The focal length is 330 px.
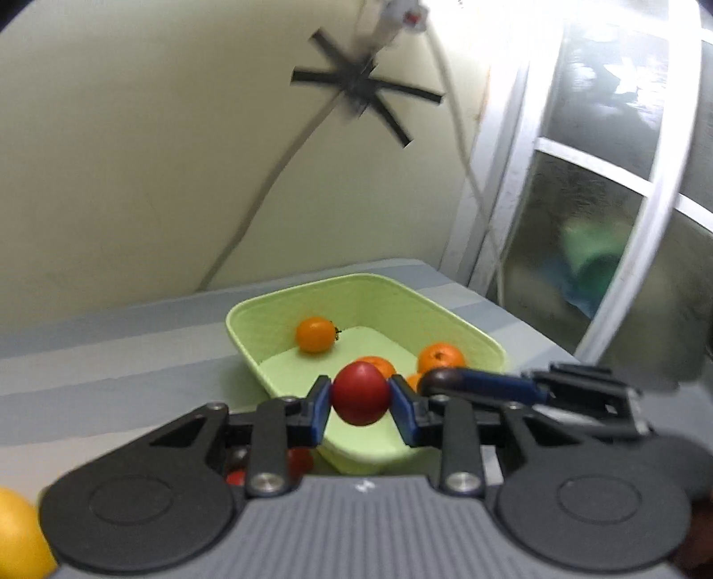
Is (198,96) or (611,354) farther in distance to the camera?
(611,354)

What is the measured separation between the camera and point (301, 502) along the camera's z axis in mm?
52

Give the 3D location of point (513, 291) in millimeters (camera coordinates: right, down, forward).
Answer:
(284, -25, 587)

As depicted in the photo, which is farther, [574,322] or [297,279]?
[574,322]

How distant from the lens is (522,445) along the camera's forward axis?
2.79 inches

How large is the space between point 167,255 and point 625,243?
626 millimetres

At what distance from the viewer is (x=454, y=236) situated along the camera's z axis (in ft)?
1.974

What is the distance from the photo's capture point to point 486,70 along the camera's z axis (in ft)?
1.436

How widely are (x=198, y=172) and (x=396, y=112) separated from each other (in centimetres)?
27.2

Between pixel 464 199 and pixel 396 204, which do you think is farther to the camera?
pixel 464 199

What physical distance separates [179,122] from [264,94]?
97 mm

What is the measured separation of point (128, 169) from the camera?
0.830ft

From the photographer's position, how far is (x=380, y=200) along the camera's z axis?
0.472 metres

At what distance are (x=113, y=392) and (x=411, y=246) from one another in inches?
19.07

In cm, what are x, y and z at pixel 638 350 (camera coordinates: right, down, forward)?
(40.2, 6.8, 35.8)

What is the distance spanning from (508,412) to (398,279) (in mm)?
389

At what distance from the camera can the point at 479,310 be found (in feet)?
1.417

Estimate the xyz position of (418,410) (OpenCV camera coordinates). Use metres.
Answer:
(0.019, 0.037, 0.111)

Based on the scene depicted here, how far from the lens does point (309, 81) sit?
0.314 m

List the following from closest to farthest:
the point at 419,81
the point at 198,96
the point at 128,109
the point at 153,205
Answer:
the point at 128,109 → the point at 198,96 → the point at 153,205 → the point at 419,81

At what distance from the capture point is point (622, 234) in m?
0.386

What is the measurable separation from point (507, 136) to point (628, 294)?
0.329 metres

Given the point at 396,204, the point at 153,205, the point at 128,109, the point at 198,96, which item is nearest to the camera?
the point at 128,109
